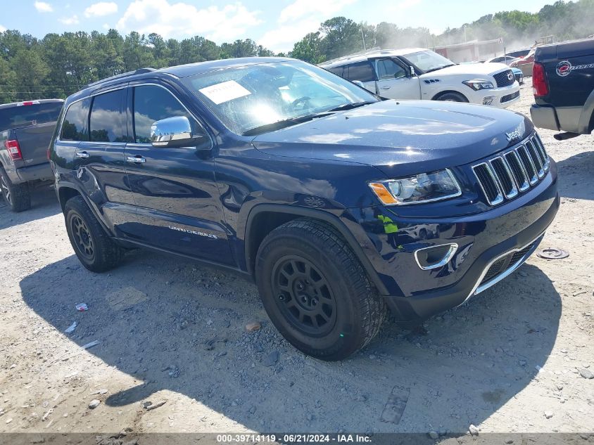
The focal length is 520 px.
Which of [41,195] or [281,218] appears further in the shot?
[41,195]

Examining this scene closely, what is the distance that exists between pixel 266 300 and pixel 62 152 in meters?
3.34

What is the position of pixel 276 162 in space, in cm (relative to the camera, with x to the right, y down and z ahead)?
(-13, -37, 317)

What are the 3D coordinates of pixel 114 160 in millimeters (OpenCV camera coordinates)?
(-1611, -546, 4575)

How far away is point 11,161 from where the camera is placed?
371 inches

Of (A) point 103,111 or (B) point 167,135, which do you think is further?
(A) point 103,111

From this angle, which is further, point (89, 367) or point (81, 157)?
point (81, 157)

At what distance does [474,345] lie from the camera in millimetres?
3234

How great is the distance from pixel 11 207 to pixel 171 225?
25.6 feet

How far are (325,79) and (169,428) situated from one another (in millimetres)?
3090

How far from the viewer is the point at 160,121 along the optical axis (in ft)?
11.8

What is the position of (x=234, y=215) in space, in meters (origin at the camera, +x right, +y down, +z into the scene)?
(-0.43, -0.05, 3.50)

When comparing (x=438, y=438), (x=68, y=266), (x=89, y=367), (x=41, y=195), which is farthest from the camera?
(x=41, y=195)

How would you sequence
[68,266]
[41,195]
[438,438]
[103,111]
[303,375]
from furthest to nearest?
[41,195] → [68,266] → [103,111] → [303,375] → [438,438]

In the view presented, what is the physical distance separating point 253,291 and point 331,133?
1829 mm

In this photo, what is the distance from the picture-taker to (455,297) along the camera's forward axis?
2.81 m

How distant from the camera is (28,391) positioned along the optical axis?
368 centimetres

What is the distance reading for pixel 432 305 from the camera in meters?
2.80

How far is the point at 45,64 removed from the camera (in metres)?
69.9

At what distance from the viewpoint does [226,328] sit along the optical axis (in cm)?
400

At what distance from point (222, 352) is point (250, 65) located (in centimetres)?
234

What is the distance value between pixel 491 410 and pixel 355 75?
9.99 meters

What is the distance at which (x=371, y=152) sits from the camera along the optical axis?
9.51ft
